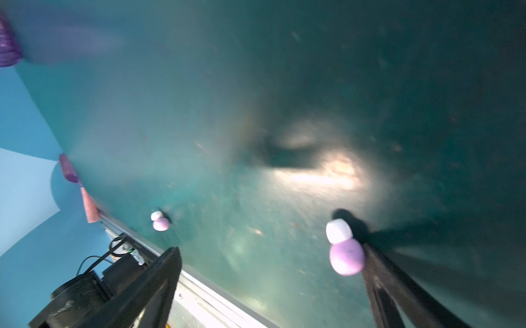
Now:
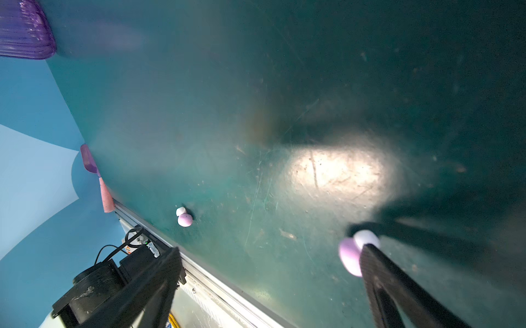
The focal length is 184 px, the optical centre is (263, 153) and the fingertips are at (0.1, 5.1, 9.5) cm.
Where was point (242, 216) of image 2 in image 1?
[212, 215]
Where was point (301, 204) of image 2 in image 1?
[262, 198]
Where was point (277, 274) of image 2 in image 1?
[252, 272]
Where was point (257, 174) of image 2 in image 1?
[221, 171]
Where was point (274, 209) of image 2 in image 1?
[238, 205]
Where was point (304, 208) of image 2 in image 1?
[265, 202]
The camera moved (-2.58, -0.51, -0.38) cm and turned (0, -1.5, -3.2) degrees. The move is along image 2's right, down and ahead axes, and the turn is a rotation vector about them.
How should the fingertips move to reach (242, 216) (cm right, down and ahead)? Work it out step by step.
Same point in image 1: (212, 215)
Lens distortion: small
Without the rotation = (212, 215) rotated by (0, 1.5, 3.2) degrees = (214, 212)
Disparity in x = 214 - 242 = -28 px
Pixels from centre = 214 - 263 = -49 px
Depth = (focal length * move right - pixels from centre * move ahead) / disparity = (184 * (-2.58) - (-49) * (-0.38)) / (-28) = (-474.72 - 18.62) / (-28) = -493.34 / (-28) = 17.6 cm
Right of the camera: about -2.0 cm
Down from the camera: about 5.6 cm
Offset = (right, down, depth) - fingertips = (-2.0, 5.6, 17.6) - (0.1, 5.1, 9.5) = (-2.1, 0.5, 8.1) cm
Between the fingers? no
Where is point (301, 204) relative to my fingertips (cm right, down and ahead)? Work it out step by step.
Same point in image 1: (262, 198)
Lens distortion: small
Without the rotation = (262, 198) rotated by (0, 1.5, 3.2) degrees = (264, 198)
Disparity in x = 264 - 301 = -37 px
Pixels from centre = 264 - 263 = 1 px
Depth = (focal length * move right - pixels from centre * move ahead) / disparity = (184 * (-2.58) - 1 * (-0.38)) / (-37) = (-474.72 - (-0.38)) / (-37) = -474.34 / (-37) = 12.8 cm
Right of the camera: about 2.6 cm
Down from the camera: about 3.3 cm
Offset = (right, down, depth) - fingertips = (2.6, 3.3, 12.8) - (0.1, 5.1, 9.5) = (2.5, -1.8, 3.3) cm
Between the fingers? no
